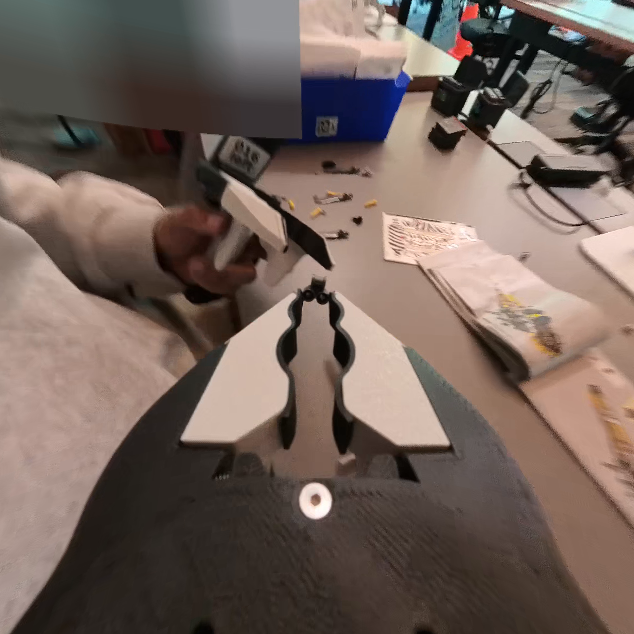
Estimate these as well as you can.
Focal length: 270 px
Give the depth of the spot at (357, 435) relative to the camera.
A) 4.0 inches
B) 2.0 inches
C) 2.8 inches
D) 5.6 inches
C)
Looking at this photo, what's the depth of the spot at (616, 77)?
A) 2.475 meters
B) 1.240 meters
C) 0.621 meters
B)
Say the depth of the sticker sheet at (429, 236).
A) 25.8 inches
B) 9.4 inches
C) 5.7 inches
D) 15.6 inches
D)
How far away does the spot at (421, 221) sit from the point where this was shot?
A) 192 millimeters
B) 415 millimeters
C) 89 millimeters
B)
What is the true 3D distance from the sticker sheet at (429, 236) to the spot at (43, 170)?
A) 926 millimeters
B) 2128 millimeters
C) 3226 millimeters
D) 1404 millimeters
B)
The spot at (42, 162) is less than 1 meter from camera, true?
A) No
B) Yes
A)
